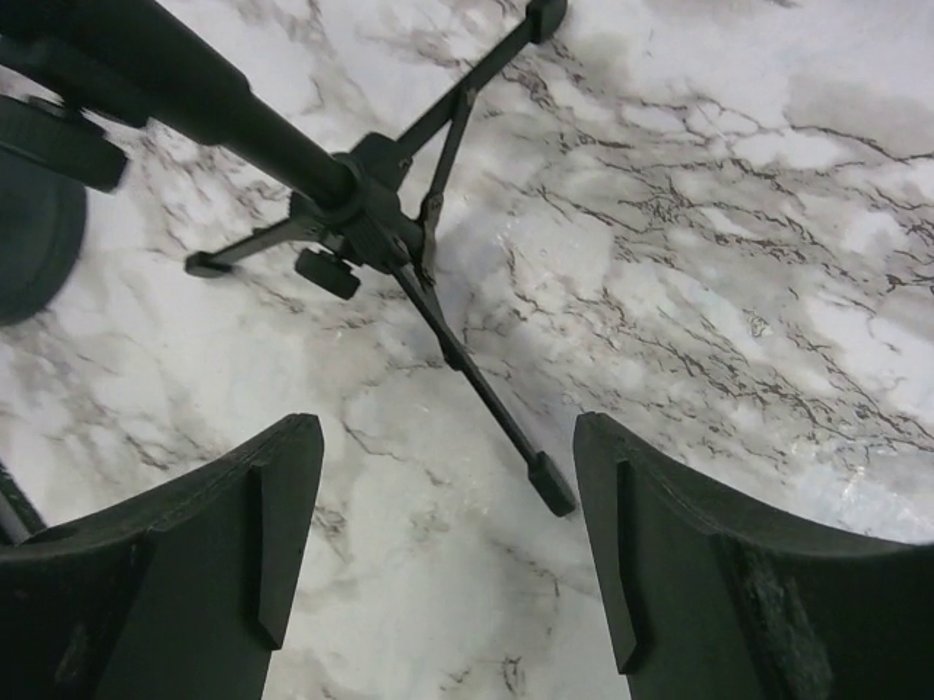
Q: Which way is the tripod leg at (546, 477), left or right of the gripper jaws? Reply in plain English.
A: I'm going with right.
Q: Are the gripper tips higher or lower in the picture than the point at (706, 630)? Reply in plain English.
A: The gripper tips are higher in the picture.
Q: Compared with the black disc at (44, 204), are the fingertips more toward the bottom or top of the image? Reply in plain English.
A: The fingertips are nearer the bottom of the image than the black disc at (44, 204).
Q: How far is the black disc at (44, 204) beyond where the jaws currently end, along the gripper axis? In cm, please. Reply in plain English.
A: About 16.6 centimetres, forward only.
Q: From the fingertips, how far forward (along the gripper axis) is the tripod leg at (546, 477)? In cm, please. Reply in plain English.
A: I'd say 1.5 centimetres.
